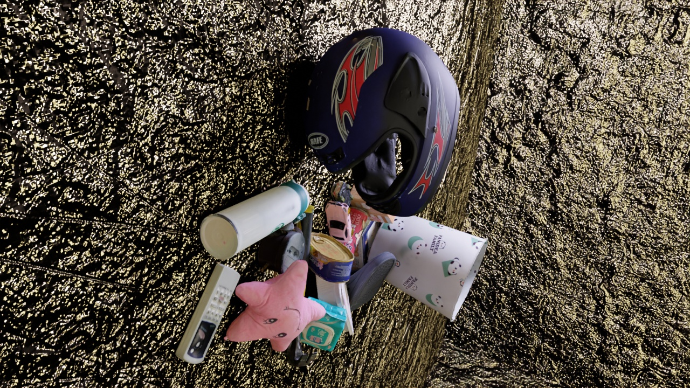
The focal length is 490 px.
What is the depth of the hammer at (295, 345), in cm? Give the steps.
Edges: (306, 211), (309, 365)
True span across the line of sight ≈ 30.1 cm
Apparent span = sqrt((309 - 306)^2 + (365 - 211)^2) = 154 px
Distance = focal length * true span / apparent span = 490 * 30.1 / 154 = 95.8 cm
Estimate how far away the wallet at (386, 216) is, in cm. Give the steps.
Edges: (388, 176), (389, 224)
True span across the line of sight ≈ 12.8 cm
Apparent span = sqrt((389 - 388)^2 + (224 - 176)^2) = 48 px
Distance = focal length * true span / apparent span = 490 * 12.8 / 48 = 130.7 cm
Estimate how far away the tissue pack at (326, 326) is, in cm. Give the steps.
Edges: (329, 303), (315, 347)
True span across the line of sight ≈ 9.8 cm
Apparent span = sqrt((329 - 315)^2 + (347 - 303)^2) = 46 px
Distance = focal length * true span / apparent span = 490 * 9.8 / 46 = 104.4 cm
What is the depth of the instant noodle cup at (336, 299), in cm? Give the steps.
Edges: (316, 275), (352, 334)
True span across the line of sight ≈ 15.8 cm
Apparent span = sqrt((352 - 316)^2 + (334 - 275)^2) = 69 px
Distance = focal length * true span / apparent span = 490 * 15.8 / 69 = 112.2 cm
